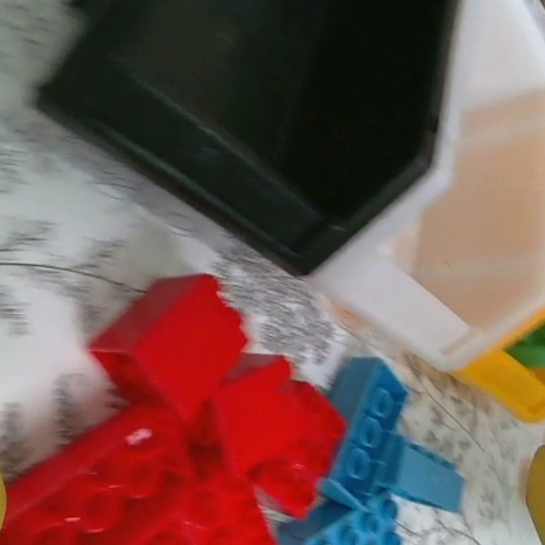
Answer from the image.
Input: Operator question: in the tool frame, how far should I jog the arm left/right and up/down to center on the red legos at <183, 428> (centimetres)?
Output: It's 2.6 centimetres left and 5.2 centimetres down in the gripper's frame.
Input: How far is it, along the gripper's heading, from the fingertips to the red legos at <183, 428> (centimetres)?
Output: 7.0 centimetres more.
